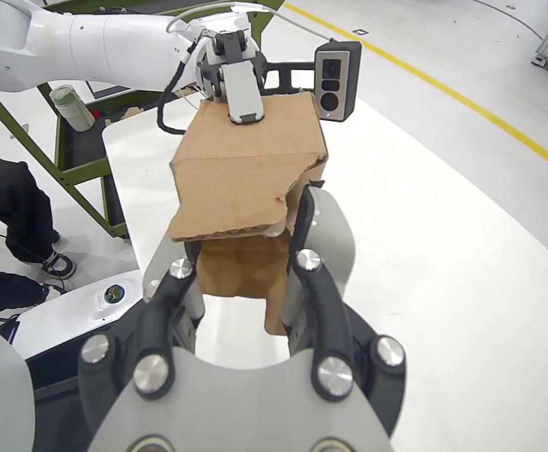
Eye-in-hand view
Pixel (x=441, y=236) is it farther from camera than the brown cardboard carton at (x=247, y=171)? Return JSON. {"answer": true}
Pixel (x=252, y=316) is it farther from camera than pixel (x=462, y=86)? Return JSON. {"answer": false}
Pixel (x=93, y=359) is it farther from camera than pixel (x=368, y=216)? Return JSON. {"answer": false}
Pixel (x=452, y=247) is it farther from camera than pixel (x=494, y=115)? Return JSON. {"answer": false}
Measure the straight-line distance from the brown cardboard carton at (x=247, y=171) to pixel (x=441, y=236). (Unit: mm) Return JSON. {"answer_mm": 426}
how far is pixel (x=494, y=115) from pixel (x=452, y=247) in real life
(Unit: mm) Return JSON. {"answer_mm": 2033}
